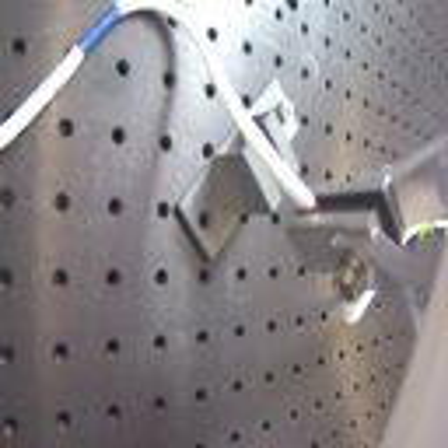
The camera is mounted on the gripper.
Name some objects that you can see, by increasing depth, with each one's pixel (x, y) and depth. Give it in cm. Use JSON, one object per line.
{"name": "white cable", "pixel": [29, 110], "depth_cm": 13.5}
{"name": "gray metal bracket", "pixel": [236, 183], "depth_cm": 18.9}

